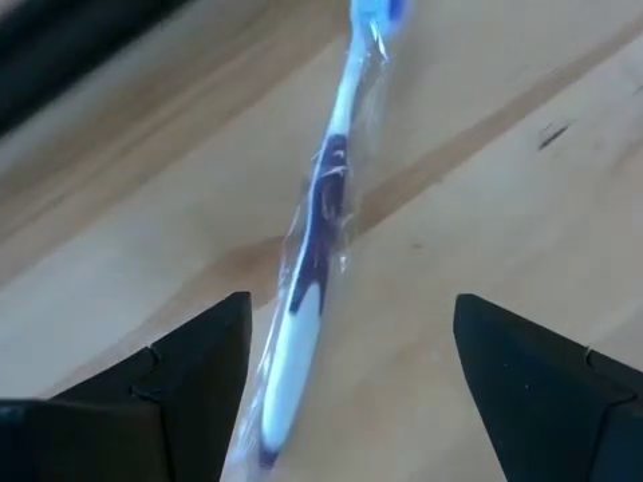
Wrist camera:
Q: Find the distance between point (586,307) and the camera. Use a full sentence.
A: The scene depth at point (586,307) is 6.6 inches.
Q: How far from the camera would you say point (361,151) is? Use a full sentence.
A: The photo places point (361,151) at a depth of 5.9 inches.
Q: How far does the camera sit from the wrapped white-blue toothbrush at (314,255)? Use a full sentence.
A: In this image, the depth of the wrapped white-blue toothbrush at (314,255) is roughly 5.9 inches.
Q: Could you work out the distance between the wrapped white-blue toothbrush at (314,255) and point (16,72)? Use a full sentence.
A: A straight line from the wrapped white-blue toothbrush at (314,255) to point (16,72) would be 4.5 inches long.
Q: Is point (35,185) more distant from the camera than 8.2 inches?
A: no
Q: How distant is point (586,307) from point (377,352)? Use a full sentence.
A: The straight-line distance between point (377,352) and point (586,307) is 3.3 inches.
